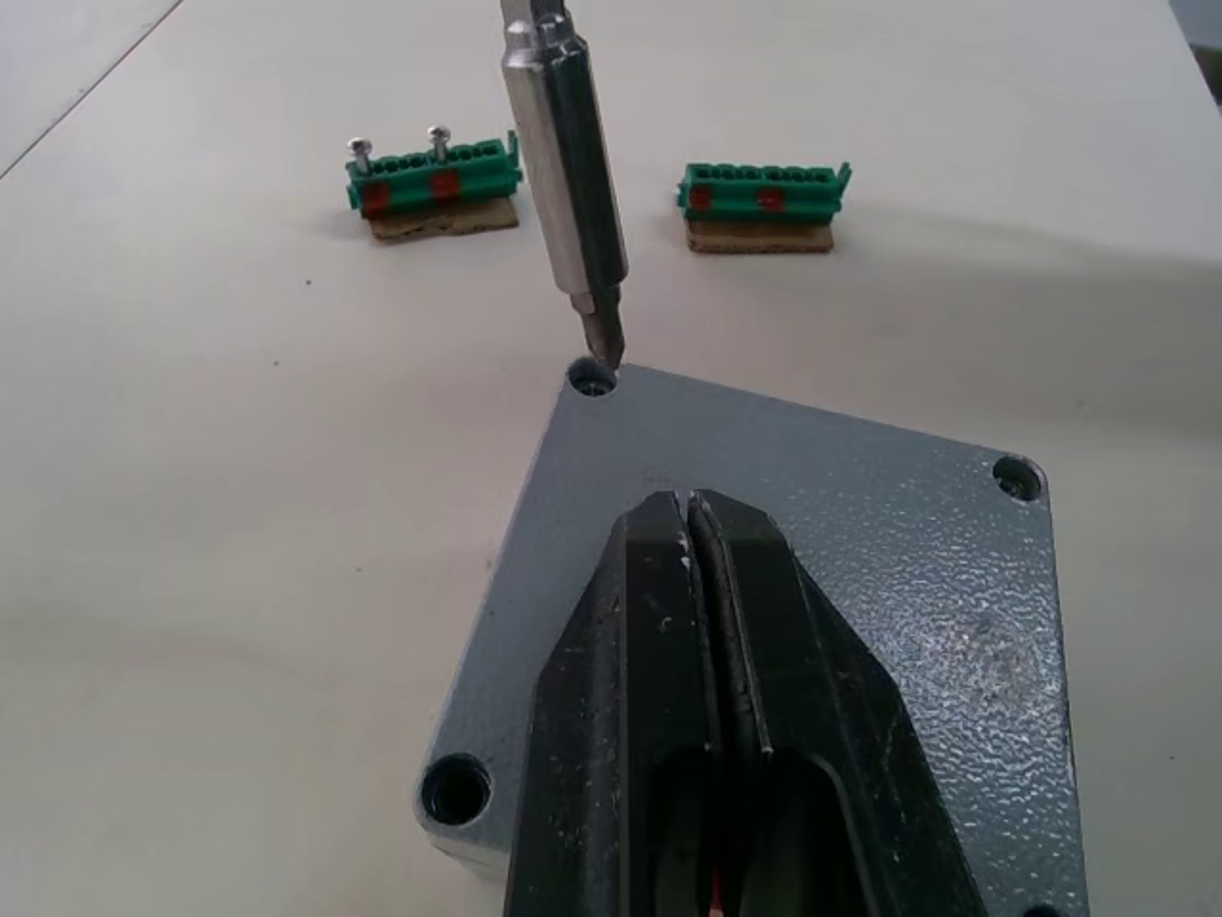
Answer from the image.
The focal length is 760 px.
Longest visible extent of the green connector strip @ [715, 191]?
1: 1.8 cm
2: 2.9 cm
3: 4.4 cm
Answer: 3
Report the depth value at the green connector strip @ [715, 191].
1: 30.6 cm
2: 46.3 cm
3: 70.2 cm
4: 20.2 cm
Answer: 4
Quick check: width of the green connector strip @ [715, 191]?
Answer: 1.4 cm
